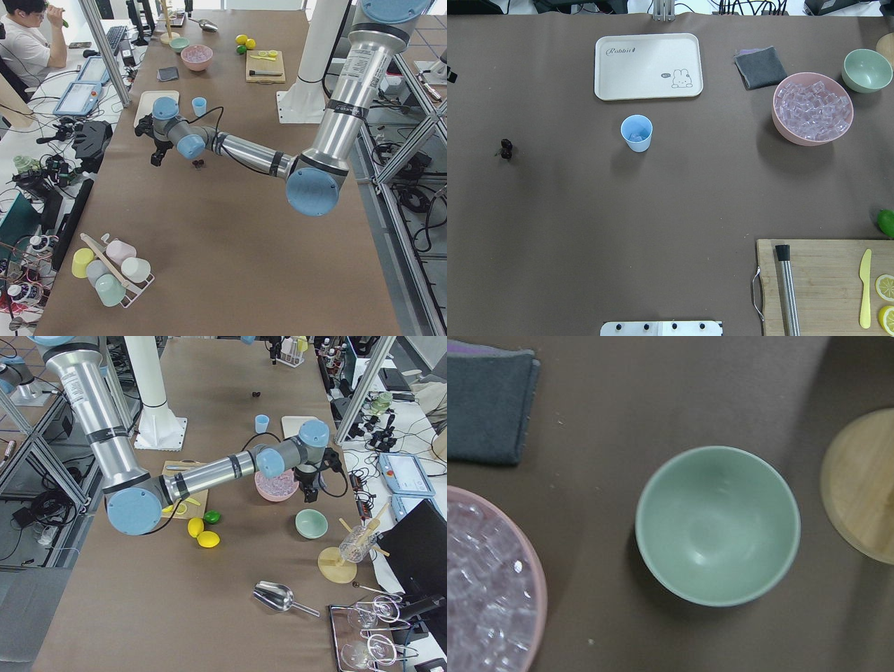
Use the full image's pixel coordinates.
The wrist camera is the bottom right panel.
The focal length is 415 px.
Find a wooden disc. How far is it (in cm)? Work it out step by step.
Location: (884, 486)
Edges: (876, 410), (876, 560)
Span in pixels = 560 - 410 = 150 px
True span ≈ 14.1 cm
Depth = focal length * true span / span in pixels = 415 * 14.1 / 150 = 39.0 cm
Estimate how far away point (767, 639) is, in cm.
37.8
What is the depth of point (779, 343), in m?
0.428
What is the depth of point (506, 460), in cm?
42.1
